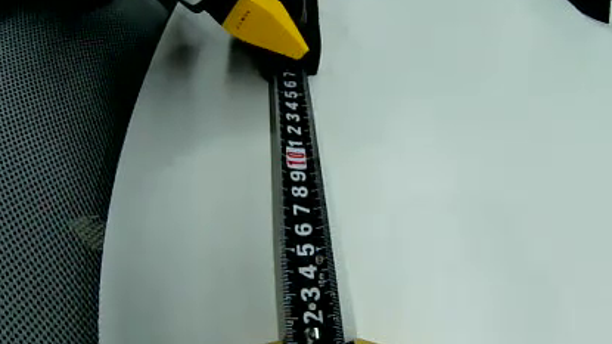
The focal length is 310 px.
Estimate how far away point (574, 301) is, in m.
0.120
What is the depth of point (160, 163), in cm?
17.5
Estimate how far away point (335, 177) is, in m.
0.164
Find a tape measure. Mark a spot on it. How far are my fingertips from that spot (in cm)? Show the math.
Where the fingertips would meet: at (327, 329), depth ≈ 12.5 cm
Tape measure: at (313, 335), depth ≈ 10.8 cm
Ahead = object depth - fingertip depth = 10.8 - 12.5 = -1.7 cm
Right of the fingertips ≈ -0.6 cm
Down from the fingertips ≈ -0.6 cm
Total distance = √(ahead² + right² + down²) = √((-1.7)² + (-0.6)² + (-0.6)²) = 1.9 cm
